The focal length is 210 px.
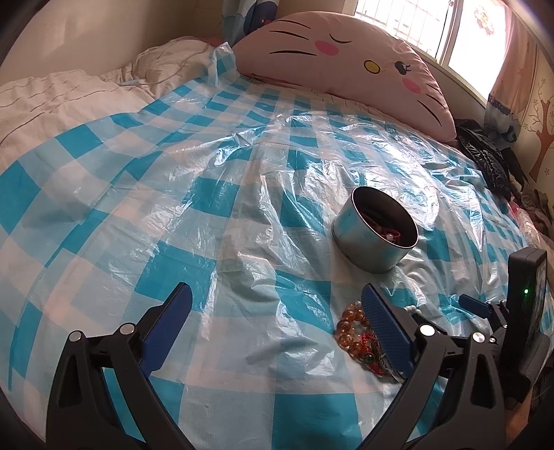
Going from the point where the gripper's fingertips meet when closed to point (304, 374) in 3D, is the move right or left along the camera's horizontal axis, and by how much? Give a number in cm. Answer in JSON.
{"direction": "right", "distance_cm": 1.9}

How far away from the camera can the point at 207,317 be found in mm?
139

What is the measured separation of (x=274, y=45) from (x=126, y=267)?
863mm

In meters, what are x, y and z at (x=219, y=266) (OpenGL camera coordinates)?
(-0.049, -0.036, -0.179)

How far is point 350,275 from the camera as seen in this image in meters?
0.21

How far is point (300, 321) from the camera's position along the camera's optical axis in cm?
14.3

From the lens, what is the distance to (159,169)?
21.6 cm

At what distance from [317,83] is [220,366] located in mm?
918

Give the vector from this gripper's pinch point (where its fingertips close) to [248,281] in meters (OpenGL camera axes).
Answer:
(-0.021, -0.010, -0.036)

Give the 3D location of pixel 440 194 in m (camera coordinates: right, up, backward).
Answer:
(0.339, 0.065, -0.338)

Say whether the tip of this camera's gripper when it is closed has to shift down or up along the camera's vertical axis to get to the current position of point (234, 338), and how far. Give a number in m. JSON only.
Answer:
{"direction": "down", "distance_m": 0.041}

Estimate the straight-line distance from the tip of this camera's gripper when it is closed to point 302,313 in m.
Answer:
0.05

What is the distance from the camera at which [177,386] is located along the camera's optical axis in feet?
0.30

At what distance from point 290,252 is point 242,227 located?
0.175 ft

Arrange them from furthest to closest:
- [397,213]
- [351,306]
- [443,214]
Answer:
[443,214], [397,213], [351,306]

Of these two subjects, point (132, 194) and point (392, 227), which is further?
point (392, 227)

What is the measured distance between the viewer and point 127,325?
0.205 feet

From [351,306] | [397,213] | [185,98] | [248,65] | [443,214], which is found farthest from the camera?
[248,65]

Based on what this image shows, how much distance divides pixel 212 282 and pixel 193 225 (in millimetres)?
67

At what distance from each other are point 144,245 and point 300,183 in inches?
7.99

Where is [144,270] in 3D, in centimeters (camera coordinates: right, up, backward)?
(-10.2, -3.5, -14.2)

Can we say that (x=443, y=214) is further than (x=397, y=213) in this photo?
Yes

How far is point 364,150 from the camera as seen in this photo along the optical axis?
17.85 inches

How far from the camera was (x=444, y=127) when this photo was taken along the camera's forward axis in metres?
0.67

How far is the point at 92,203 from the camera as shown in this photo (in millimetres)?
142

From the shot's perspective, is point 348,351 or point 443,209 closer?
point 348,351

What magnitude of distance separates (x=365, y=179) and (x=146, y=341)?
0.36 m
